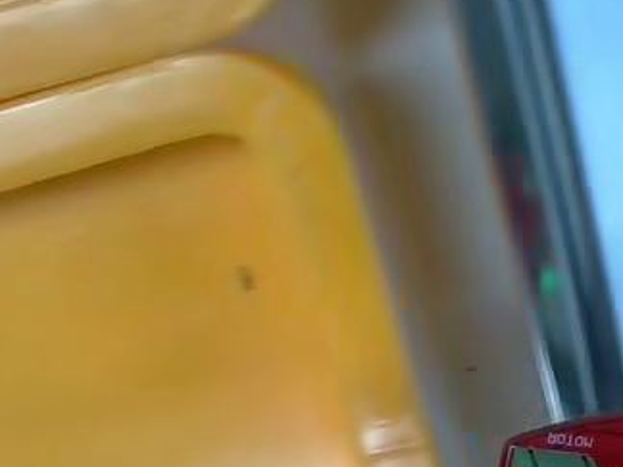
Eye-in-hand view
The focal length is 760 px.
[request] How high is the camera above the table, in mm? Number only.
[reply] 207
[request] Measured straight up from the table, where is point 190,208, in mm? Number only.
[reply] 0
